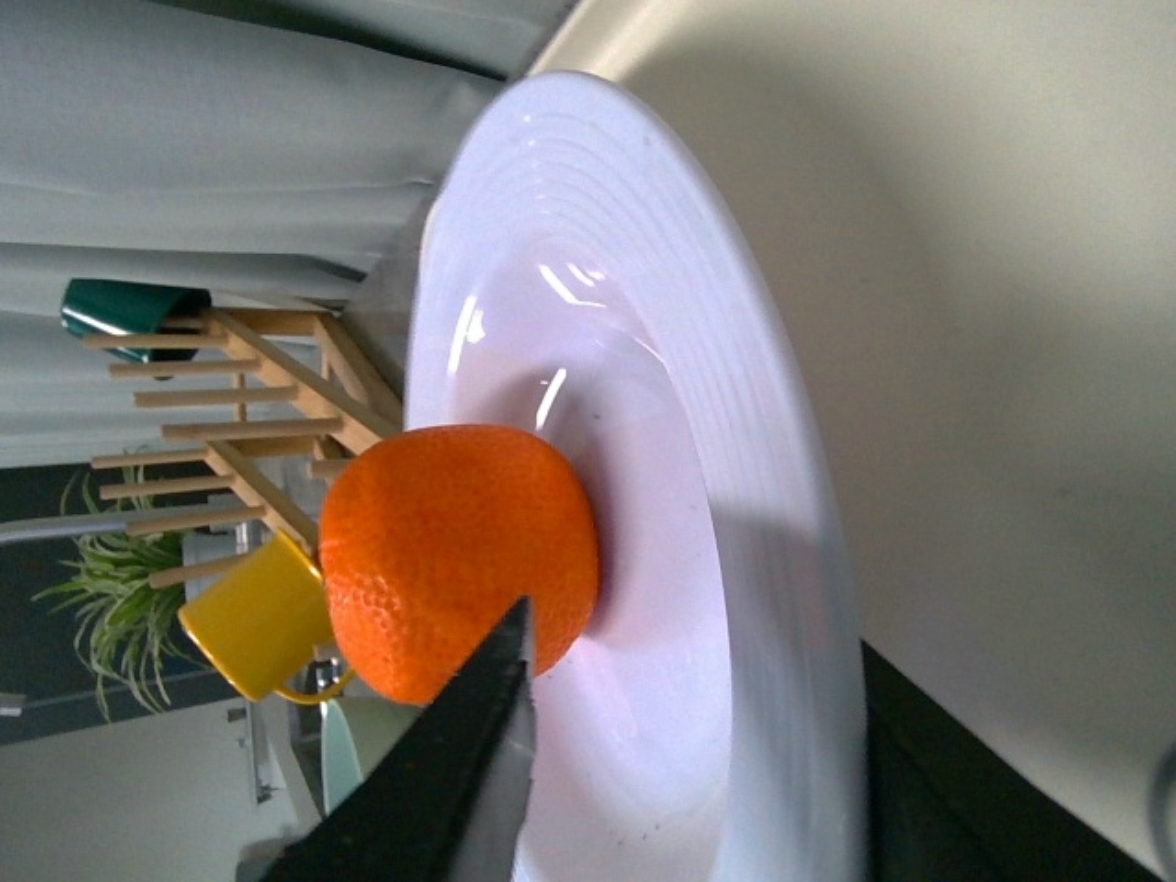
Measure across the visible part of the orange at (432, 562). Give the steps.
Real span ≈ 6.6 cm
Edges: (327, 589), (593, 523)
Span in the image = √((593 − 327)² + (589 − 523)²) = 274 px
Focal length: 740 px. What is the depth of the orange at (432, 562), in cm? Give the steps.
Depth = focal length × real span / span in the image = 740 × 6.6 / 274 = 17.8 cm
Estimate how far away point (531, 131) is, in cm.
14.3
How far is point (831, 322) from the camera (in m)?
0.12
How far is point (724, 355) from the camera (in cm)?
9.2
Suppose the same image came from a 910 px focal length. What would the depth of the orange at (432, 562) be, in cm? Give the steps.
Depth = focal length × real span / span in the image = 910 × 6.6 / 274 = 21.9 cm
